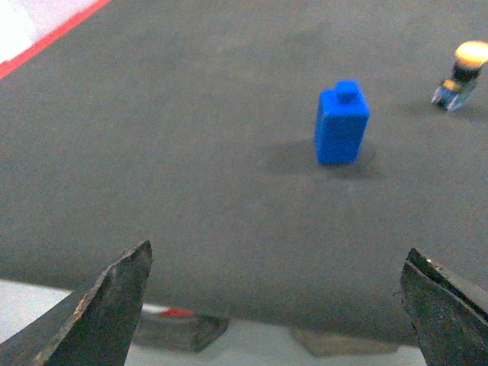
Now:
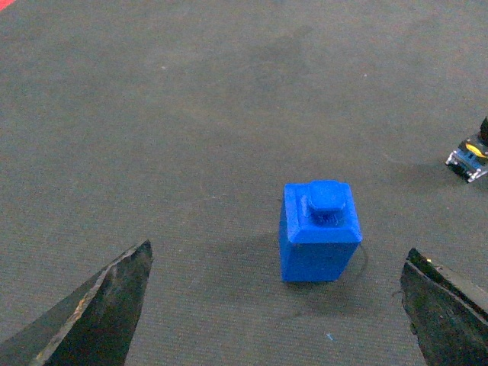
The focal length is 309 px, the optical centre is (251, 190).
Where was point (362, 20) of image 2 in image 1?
[370, 16]
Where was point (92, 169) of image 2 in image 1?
[178, 108]
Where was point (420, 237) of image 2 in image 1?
[412, 140]
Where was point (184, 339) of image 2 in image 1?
[256, 190]
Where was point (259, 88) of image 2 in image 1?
[292, 60]
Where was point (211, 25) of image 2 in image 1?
[250, 22]
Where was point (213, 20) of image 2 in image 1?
[252, 18]
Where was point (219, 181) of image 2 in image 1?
[269, 113]
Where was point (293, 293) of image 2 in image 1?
[325, 169]
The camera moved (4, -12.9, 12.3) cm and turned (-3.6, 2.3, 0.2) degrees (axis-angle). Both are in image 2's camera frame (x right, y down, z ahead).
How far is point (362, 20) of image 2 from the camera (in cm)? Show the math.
Same point in image 1: (370, 16)
Lens distortion: small
Without the rotation = (370, 16) rotated by (3.6, -2.3, -0.2) degrees = (360, -8)
Disparity in y = -8 - 20 = -28 px
Pixels from centre = -8 - 190 = -198 px
Depth = (focal length * move down - pixels from centre * move ahead) / disparity = (309 * (-12.9) - (-198) * 12.3) / (-28) = (-3986.1 - (-2435.4)) / (-28) = -1550.7 / (-28) = 55.4 cm
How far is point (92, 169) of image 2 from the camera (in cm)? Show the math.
Same point in image 1: (178, 108)
Lens distortion: small
Without the rotation = (178, 108) rotated by (3.6, -2.3, -0.2) degrees = (163, 86)
Disparity in y = 86 - 169 = -83 px
Pixels from centre = 86 - 190 = -104 px
Depth = (focal length * move down - pixels from centre * move ahead) / disparity = (309 * (-12.9) - (-104) * 12.3) / (-83) = (-3986.1 - (-1279.2)) / (-83) = -2706.9 / (-83) = 32.6 cm
